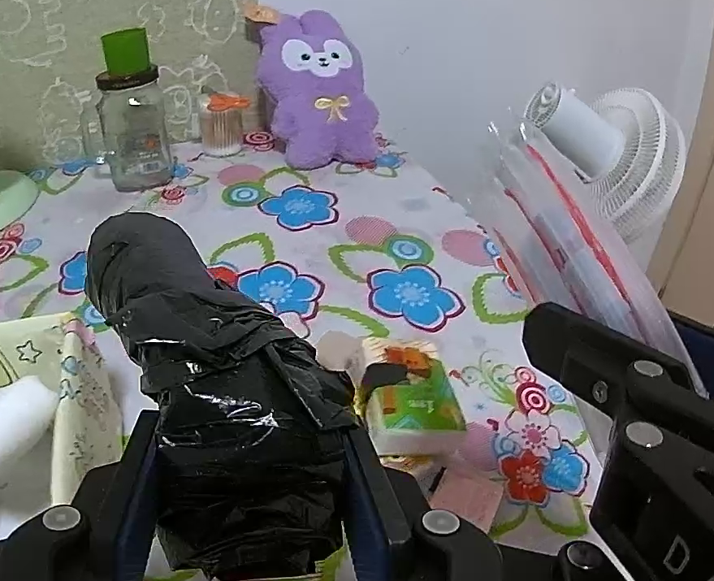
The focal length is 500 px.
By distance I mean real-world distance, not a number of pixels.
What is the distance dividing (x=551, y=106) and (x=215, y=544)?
761 mm

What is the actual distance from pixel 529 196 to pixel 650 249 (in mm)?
1339

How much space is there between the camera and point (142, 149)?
514 mm

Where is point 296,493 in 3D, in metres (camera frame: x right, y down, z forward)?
(-0.011, 0.042, 0.096)

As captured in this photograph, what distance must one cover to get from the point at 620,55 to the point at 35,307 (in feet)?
3.626

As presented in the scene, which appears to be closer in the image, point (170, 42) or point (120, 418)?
point (120, 418)

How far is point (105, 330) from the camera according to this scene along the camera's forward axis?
0.359m

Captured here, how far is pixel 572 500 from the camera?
0.279m

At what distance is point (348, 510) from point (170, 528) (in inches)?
1.50

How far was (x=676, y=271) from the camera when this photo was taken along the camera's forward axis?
1161 millimetres

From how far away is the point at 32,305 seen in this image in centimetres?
37.6

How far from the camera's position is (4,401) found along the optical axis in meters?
0.167

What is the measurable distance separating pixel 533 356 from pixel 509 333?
27.0 cm

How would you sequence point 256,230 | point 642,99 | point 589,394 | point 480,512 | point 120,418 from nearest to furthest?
point 589,394
point 480,512
point 120,418
point 256,230
point 642,99

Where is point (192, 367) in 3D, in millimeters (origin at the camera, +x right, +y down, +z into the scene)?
(-33, 16, 97)

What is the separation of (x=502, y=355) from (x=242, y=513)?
0.315 metres

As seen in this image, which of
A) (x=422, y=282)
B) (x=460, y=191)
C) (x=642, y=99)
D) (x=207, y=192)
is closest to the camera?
(x=422, y=282)

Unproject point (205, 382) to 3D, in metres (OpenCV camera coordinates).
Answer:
(-0.031, 0.019, 0.097)

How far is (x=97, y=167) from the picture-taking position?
0.594 meters

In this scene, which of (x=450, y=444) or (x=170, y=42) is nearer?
(x=450, y=444)

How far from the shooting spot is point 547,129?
70.1cm

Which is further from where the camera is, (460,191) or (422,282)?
(460,191)

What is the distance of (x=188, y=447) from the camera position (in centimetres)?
9.5
